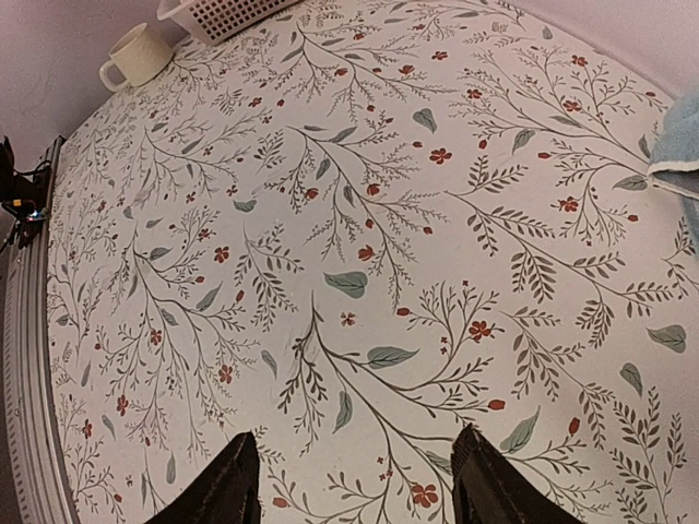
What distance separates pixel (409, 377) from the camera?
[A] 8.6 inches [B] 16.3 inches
A
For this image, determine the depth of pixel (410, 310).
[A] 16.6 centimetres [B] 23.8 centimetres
B
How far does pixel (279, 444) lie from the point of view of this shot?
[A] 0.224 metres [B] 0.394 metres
A
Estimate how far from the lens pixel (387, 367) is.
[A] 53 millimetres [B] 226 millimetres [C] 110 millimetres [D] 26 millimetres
B
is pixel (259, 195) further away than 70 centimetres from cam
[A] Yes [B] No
B
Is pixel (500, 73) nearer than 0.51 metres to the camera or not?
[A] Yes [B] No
A
